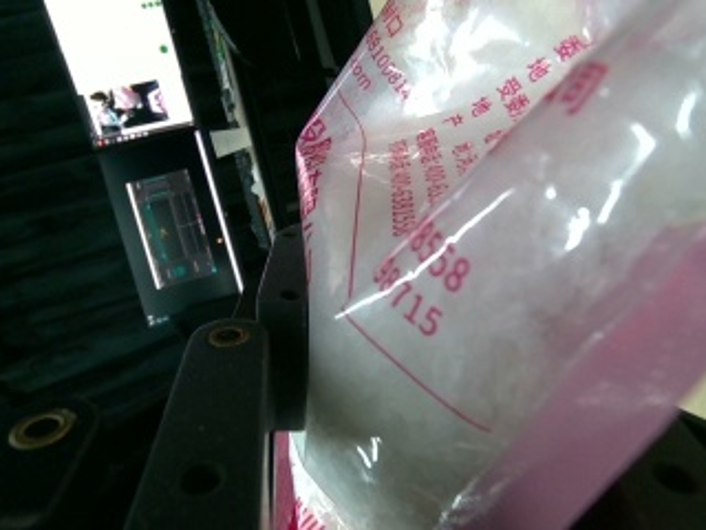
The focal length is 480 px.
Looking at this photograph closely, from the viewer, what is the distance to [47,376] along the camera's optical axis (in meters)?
2.524

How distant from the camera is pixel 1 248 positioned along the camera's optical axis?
7.970ft

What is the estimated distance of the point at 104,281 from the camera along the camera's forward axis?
2.515m

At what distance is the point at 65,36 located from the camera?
5.453ft

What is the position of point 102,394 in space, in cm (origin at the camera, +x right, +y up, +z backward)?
(-136.3, -70.3, -256.7)

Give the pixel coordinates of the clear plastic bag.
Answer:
(539, 277)

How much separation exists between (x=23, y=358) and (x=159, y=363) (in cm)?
70.9

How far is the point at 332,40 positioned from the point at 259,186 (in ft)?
1.517

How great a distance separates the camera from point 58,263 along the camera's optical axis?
2.476 meters

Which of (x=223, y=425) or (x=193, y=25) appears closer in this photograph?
(x=223, y=425)

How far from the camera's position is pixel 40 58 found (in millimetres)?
2375

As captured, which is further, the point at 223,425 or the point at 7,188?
the point at 7,188

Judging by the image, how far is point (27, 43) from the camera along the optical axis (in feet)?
7.754

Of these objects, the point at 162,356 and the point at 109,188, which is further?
the point at 162,356

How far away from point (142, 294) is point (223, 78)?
995 millimetres

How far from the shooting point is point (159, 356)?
2.588 meters

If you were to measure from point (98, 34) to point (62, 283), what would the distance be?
1.378m

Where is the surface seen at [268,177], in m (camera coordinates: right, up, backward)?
(-0.231, 0.236, -1.296)
